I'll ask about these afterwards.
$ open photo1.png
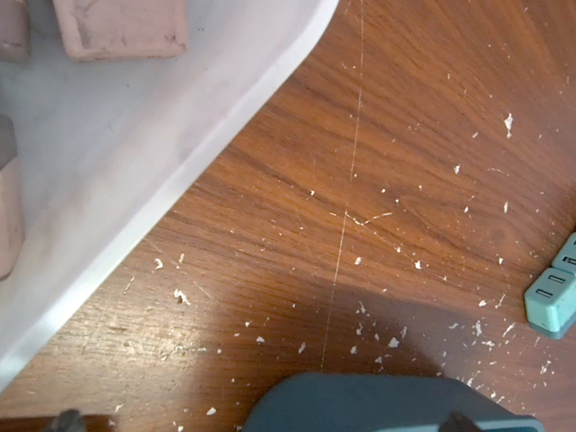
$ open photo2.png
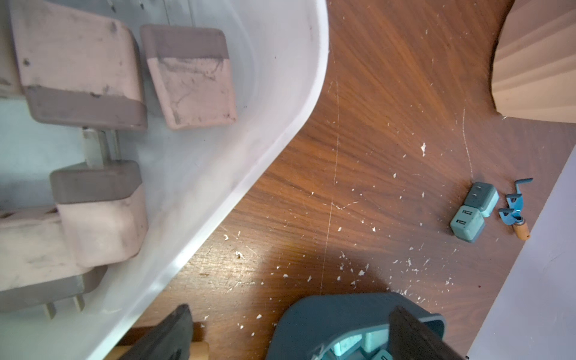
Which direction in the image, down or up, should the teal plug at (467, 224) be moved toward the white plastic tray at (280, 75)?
Up.

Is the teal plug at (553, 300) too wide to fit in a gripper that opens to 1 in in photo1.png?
Yes.

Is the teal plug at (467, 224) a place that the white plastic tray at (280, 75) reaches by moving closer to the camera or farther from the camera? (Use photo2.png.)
Farther.

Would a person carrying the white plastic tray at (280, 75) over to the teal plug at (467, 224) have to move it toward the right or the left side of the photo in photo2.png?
Right.

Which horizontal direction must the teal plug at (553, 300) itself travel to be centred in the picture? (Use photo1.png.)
Left.

